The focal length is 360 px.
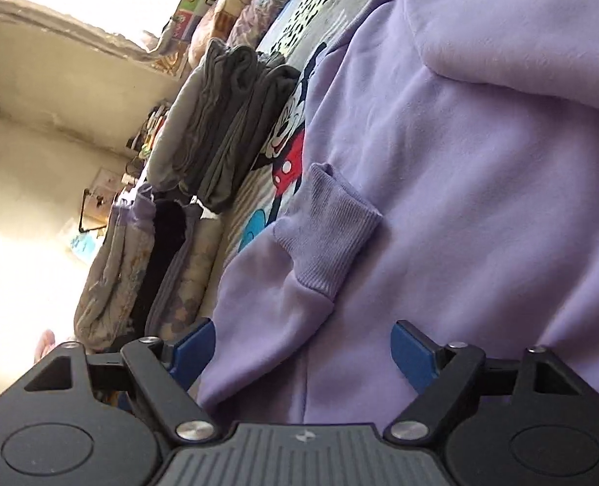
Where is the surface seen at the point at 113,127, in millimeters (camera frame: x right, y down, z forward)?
(-1145, -707, 1951)

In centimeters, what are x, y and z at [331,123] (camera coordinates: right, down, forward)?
(2.3, -8.9, 26.0)

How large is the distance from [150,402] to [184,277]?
0.45 m

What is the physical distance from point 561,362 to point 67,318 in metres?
1.80

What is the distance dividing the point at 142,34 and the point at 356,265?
1748 millimetres

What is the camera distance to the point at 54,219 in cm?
165.1

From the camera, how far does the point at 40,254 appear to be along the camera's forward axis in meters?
1.51

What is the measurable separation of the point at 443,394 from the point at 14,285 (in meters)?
1.92

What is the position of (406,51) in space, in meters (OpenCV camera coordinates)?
(0.069, -0.124, 0.205)

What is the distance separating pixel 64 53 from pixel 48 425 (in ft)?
7.20

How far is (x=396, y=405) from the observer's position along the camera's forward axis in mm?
119

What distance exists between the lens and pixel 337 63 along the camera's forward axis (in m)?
0.29

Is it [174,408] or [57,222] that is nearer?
[174,408]

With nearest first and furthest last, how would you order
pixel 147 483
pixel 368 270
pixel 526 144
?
pixel 147 483 → pixel 526 144 → pixel 368 270

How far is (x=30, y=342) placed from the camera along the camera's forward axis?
1.28 metres

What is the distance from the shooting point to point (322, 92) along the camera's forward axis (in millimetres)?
298

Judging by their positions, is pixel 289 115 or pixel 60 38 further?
pixel 60 38

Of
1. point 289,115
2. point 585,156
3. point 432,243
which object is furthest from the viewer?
point 289,115

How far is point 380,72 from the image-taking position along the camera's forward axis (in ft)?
0.75

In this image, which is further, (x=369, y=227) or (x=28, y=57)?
(x=28, y=57)

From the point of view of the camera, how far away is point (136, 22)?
1.39 m

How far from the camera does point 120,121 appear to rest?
1.92 m

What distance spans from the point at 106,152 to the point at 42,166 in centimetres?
45.1
